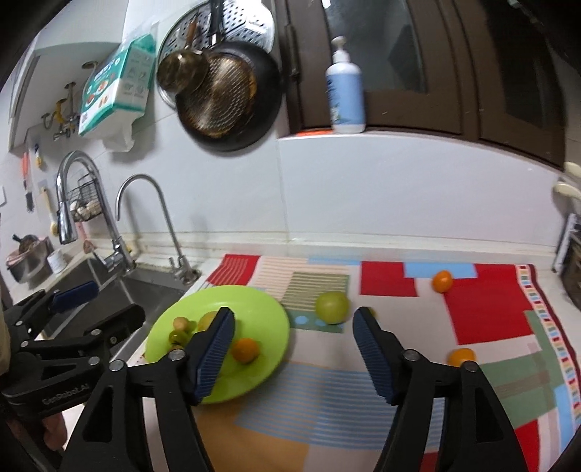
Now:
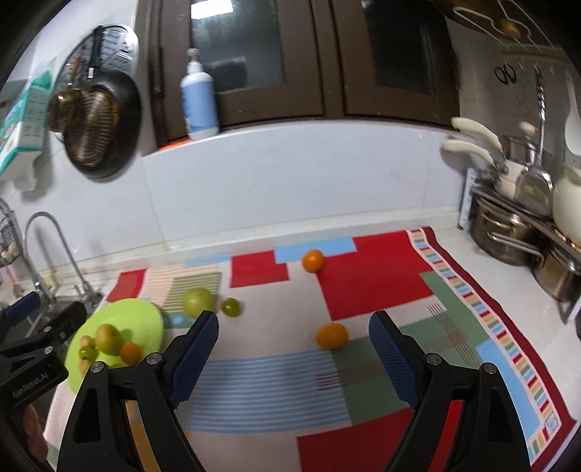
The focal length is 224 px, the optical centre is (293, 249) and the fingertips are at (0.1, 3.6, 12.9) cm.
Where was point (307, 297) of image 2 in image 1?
[436, 317]
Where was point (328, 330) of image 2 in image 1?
[458, 354]
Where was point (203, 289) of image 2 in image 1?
[343, 293]
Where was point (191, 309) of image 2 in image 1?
[325, 312]
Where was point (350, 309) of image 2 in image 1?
[473, 335]
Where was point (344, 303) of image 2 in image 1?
[468, 329]
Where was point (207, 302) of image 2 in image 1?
[345, 307]
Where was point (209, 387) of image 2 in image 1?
[338, 399]
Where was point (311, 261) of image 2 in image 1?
[442, 282]
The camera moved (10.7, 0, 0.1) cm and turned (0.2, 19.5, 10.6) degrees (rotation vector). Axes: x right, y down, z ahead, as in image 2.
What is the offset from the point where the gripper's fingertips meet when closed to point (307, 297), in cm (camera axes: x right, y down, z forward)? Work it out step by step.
Match in image 1: (436, 317)
Lens distortion: too large to triangulate
Depth ~ 34.4 cm
Right of the camera = (x - centre x) * depth / focal length = (307 - 293) * 34.4 / 224 = 2.1 cm
Down from the camera = (y - centre y) * depth / focal length = (297 - 249) * 34.4 / 224 = 7.4 cm
From the fingertips = (right, down, depth) - fingertips = (2.1, 7.4, 34.4) - (0.1, 3.6, 12.9) = (2.0, 3.8, 21.5) cm
Between the fingers? no
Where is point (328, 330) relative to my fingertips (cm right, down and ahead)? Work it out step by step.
Match in image 1: (458, 354)
Lens distortion: too large to triangulate
Depth ~ 25.5 cm
Right of the camera ~ 4.1 cm
Down from the camera ~ 9.7 cm
From the fingertips = (right, down, depth) - fingertips = (4.1, 9.7, 25.5) - (0.1, 3.6, 12.9) = (4.0, 6.1, 12.6) cm
Between the fingers? no
